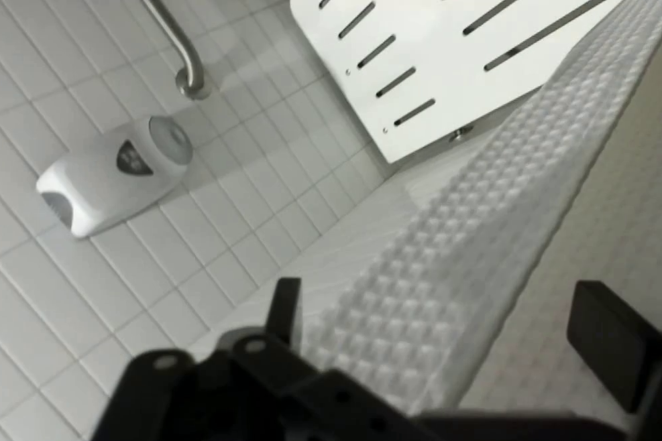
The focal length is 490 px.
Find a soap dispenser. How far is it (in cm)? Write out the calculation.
Position in the image: (111, 176)
Endpoints: (52, 209), (187, 138)
Size in the image = sqrt((187 - 52)^2 + (209 - 138)^2) = 153 px
Real size ≈ 27.5 cm
Distance = focal length * real size / size in the image = 490 * 27.5 / 153 = 88.1 cm
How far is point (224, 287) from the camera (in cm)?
106.4
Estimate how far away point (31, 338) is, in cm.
84.6
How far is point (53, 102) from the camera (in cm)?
95.2
